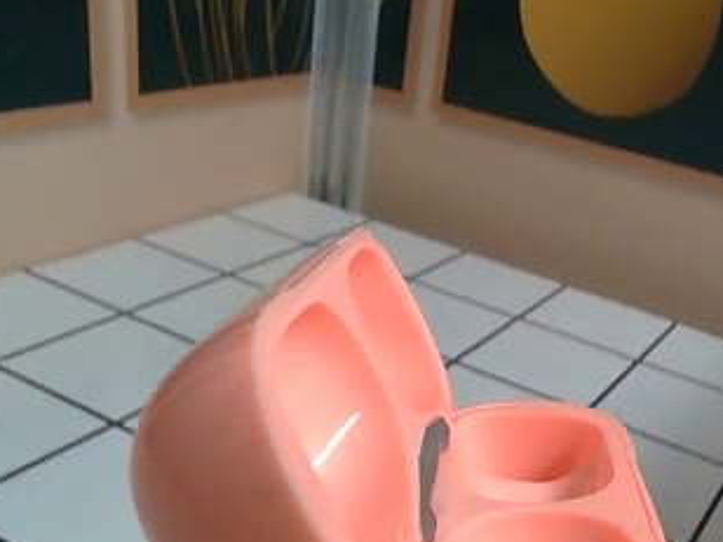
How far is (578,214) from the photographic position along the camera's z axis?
0.83 meters

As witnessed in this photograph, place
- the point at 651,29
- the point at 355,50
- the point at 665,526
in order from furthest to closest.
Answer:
the point at 355,50, the point at 651,29, the point at 665,526

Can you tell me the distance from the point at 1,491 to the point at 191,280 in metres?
0.28

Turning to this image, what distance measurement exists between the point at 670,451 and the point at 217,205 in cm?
47.3

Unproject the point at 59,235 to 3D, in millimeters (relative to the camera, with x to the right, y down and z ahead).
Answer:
(-216, -23, 726)

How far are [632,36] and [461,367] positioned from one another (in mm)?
332

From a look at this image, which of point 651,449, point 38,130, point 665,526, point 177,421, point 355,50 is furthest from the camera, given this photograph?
point 355,50

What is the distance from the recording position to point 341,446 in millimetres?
72

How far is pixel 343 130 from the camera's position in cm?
93.2

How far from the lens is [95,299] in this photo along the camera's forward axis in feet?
2.21

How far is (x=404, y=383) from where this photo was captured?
0.308ft

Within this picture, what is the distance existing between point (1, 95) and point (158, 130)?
14.1 centimetres

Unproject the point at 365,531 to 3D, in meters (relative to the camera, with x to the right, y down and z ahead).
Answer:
(0.000, 0.018, 0.065)

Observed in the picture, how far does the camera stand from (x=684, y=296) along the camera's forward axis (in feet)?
2.56

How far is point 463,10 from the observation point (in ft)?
2.79

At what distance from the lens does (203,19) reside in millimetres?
785

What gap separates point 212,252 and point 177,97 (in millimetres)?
126

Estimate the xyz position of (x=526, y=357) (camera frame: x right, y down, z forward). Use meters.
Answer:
(0.117, 0.061, 0.646)

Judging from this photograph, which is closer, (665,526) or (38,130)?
(665,526)

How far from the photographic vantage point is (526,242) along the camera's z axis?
33.95 inches

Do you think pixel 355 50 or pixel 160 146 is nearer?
pixel 160 146

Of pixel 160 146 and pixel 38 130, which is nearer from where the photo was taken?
pixel 38 130

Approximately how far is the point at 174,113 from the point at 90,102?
0.08m
